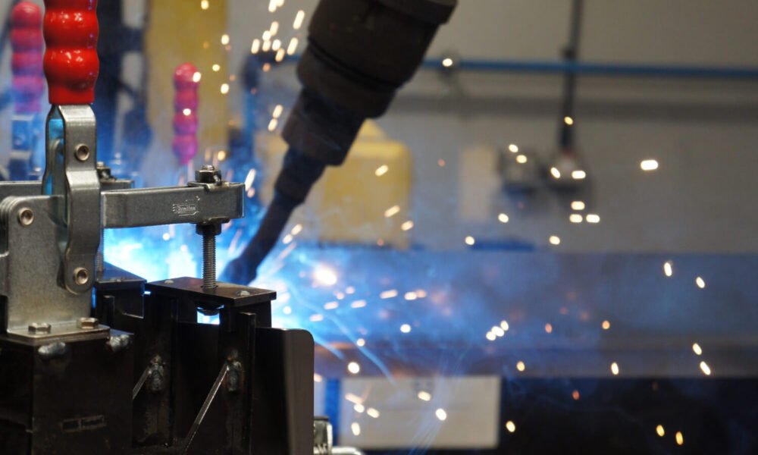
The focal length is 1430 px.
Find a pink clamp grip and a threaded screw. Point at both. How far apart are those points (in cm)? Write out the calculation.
Pink clamp grip: at (185, 112), depth ≈ 132.7 cm
Threaded screw: at (208, 259), depth ≈ 88.5 cm
Offset in the image plane ≈ 14.6 cm
Depth offset = 132.7 − 88.5 = 44.2 cm
Straight-line distance = √(offset in the image plane² + depth offset²) = √(14.6² + 44.2²) = 46.5 cm
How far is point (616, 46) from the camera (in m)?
1.80
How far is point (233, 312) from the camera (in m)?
0.87
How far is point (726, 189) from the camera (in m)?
1.84
